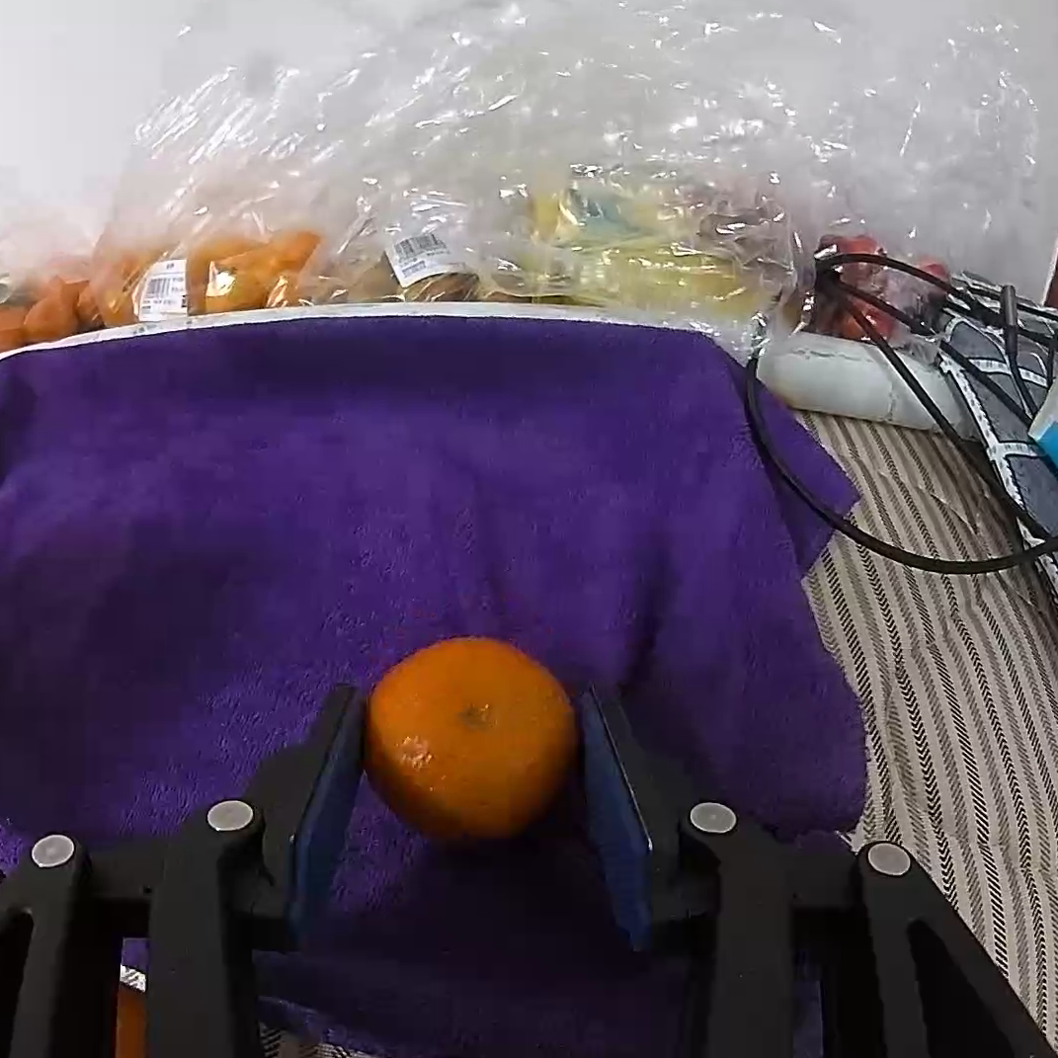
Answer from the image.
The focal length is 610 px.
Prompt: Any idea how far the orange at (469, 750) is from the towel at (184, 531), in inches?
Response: 6 inches

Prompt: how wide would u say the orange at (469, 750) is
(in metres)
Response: 0.04 metres

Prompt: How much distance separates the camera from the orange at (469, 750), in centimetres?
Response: 10 centimetres

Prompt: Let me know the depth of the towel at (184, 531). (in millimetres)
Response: 193 millimetres

